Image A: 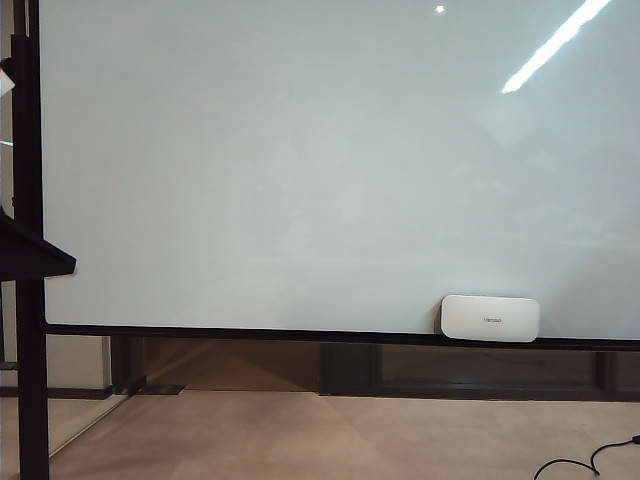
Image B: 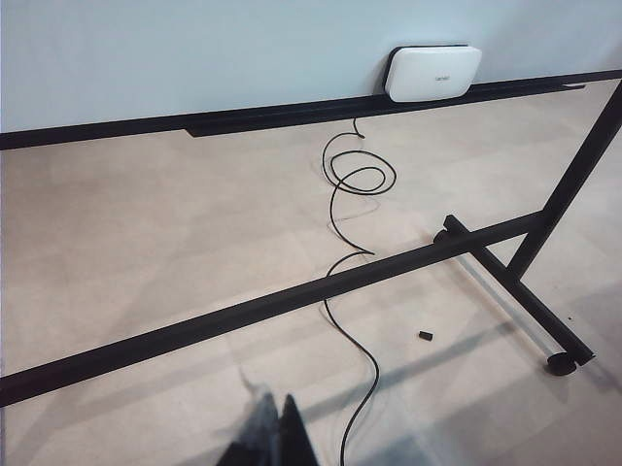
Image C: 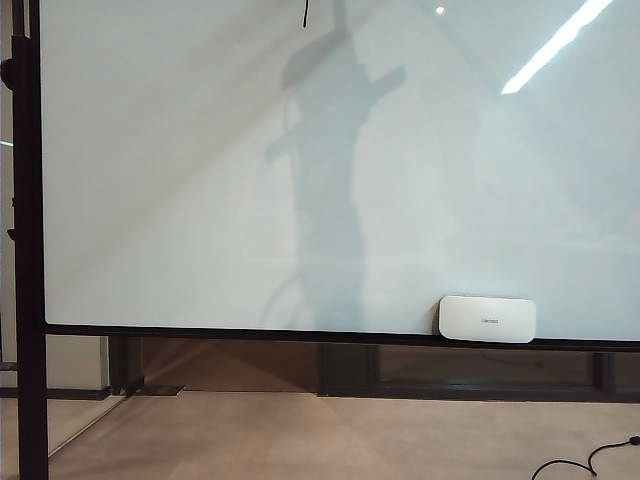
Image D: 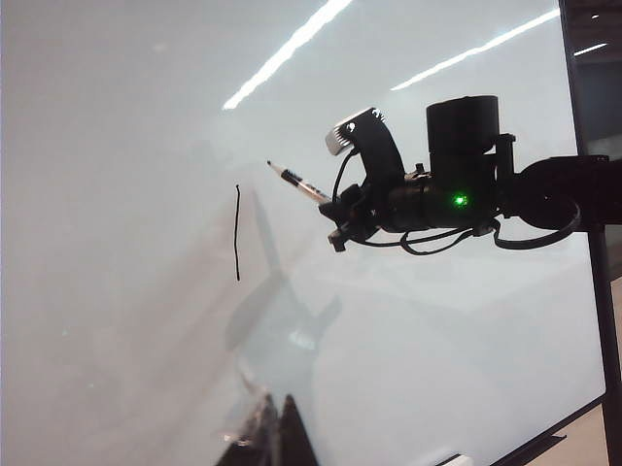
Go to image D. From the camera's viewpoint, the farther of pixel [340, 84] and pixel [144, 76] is pixel [340, 84].
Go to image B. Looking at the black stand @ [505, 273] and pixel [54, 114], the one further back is the black stand @ [505, 273].
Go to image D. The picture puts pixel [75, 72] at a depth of 0.503m.
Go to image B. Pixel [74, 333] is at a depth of 1.010m.
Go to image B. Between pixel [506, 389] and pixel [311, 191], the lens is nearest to pixel [506, 389].
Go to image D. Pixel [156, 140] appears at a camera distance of 0.543m.
